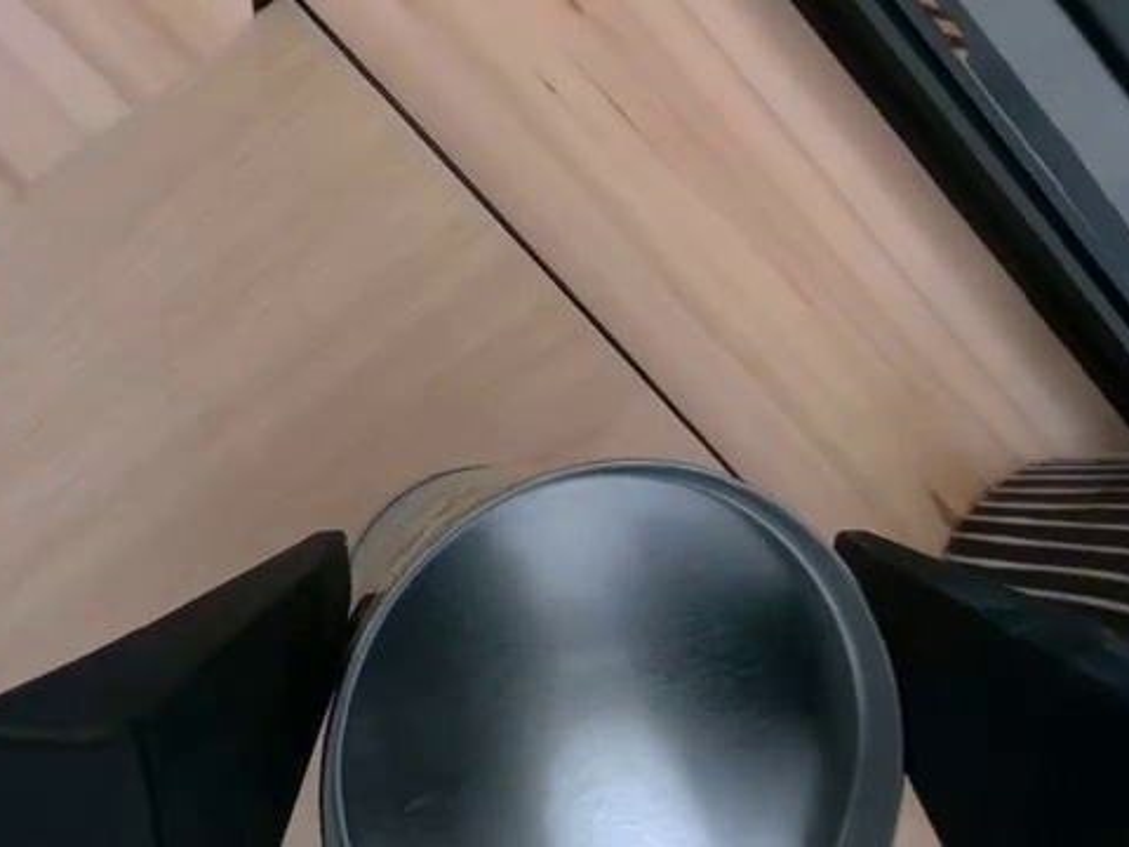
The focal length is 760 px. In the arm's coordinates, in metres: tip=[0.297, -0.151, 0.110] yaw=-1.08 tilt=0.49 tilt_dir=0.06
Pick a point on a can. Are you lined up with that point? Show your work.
Can: at (617, 690)
Where the gripper would land: (605, 557)
Offset right in the picture: about -0.004 m
Offset up in the picture: about -0.015 m
Picture right, in the arm's axes = (cos(yaw), sin(yaw)) = (cos(-1.08), sin(-1.08)) = (0.471, -0.882)
Picture up, in the arm's axes = (-sin(yaw), cos(yaw)) = (0.882, 0.471)
Move = offset right * picture right + offset up * picture up = -0.004 * (0.471, -0.882) + (-0.015) * (0.882, 0.471) = (-0.015, -0.004) m
Target = tip + move = (0.297, -0.151) + (-0.015, -0.004) = (0.282, -0.155) m
Length of the move = sqrt((-0.015)^2 + (-0.004)^2) = 0.016 m
Lined up (within 0.02 m)? 0.016 < 0.02, so yes
